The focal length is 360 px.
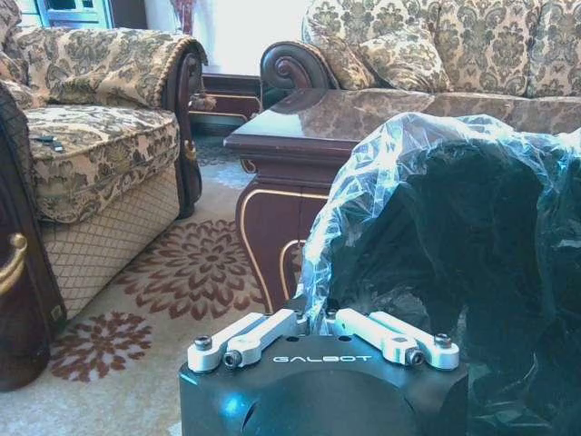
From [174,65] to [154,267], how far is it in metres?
0.648

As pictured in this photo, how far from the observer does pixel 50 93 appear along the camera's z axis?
1.148 metres

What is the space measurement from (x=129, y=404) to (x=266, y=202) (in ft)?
1.635

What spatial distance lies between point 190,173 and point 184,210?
0.469 feet

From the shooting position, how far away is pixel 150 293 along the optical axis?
1.030 metres

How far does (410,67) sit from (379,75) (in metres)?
0.151

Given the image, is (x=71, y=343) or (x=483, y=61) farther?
(x=483, y=61)

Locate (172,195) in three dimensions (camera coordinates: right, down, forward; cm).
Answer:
(-41.5, -9.6, 125.3)

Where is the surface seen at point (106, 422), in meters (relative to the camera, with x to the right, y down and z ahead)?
(-0.354, 0.383, 0.680)

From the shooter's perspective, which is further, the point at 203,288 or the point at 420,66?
the point at 420,66

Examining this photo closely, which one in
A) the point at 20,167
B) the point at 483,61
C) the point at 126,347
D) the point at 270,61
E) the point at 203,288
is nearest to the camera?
the point at 20,167

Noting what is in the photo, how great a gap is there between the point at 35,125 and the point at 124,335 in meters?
0.525

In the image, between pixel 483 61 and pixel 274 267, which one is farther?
pixel 483 61

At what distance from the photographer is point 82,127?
31.53 inches

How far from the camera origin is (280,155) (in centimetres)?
56.9

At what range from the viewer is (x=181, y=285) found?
107.3 cm

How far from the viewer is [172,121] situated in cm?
105.0

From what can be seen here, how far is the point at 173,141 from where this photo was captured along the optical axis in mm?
1059

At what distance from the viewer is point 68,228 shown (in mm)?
770

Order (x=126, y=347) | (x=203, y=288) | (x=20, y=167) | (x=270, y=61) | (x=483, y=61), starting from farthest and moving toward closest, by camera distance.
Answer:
(x=483, y=61) → (x=270, y=61) → (x=203, y=288) → (x=126, y=347) → (x=20, y=167)

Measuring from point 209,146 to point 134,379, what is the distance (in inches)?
67.42

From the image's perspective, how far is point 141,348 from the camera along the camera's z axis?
0.851 m

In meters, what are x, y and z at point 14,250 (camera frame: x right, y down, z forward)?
(-0.487, 0.048, 0.623)
